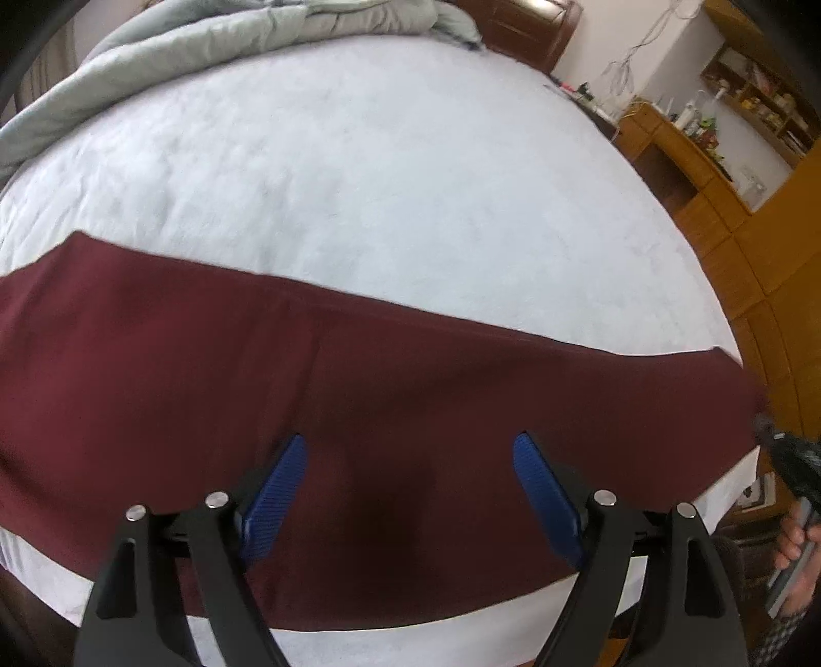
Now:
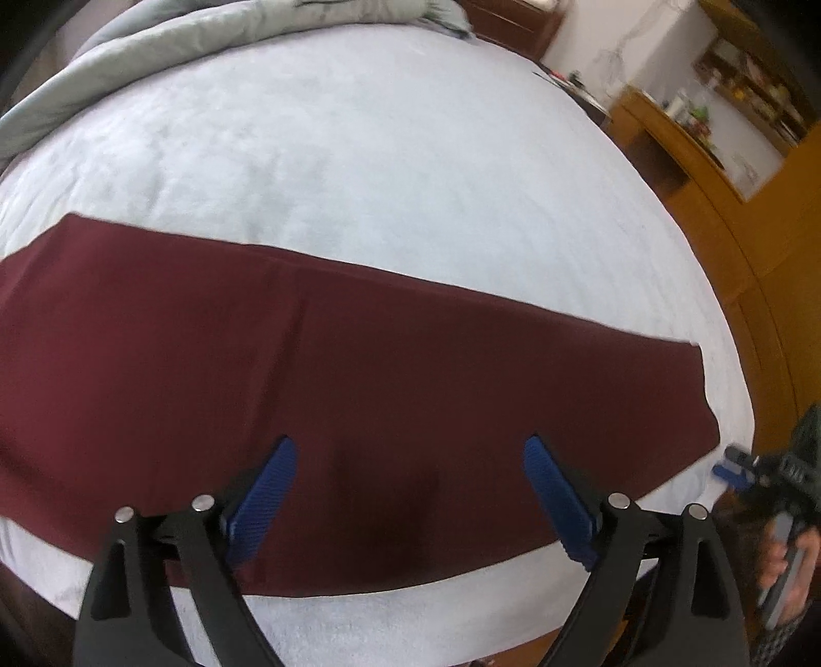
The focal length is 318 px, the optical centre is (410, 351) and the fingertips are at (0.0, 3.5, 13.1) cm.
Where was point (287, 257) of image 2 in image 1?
[301, 291]
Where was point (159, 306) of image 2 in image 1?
[172, 334]
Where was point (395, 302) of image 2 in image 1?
[412, 337]
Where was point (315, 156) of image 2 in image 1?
[329, 177]
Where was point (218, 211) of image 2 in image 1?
[230, 235]
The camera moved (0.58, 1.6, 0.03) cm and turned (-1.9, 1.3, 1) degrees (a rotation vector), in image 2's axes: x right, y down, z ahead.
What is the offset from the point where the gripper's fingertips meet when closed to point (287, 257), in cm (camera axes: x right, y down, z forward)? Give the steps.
In image 1: (301, 291)
Lens distortion: too large to triangulate
Depth by eye ≈ 18.9 cm
Right of the camera ≈ -8.0 cm
Down from the camera ≈ -6.1 cm
From the fingertips = (right, down, depth) − fingertips = (-8.0, -6.1, 18.9) − (0.0, 3.5, 13.1) = (-8.0, -9.6, 5.8) cm
Between the fingers? no
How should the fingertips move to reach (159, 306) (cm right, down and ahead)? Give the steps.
In image 1: (172, 334)
Lens distortion: too large to triangulate
Depth by eye ≈ 14.7 cm
Right of the camera ≈ -15.3 cm
Down from the camera ≈ -2.7 cm
From the fingertips = (right, down, depth) − fingertips = (-15.3, -2.7, 14.7) − (0.0, 3.5, 13.1) = (-15.3, -6.2, 1.6) cm
Between the fingers? no
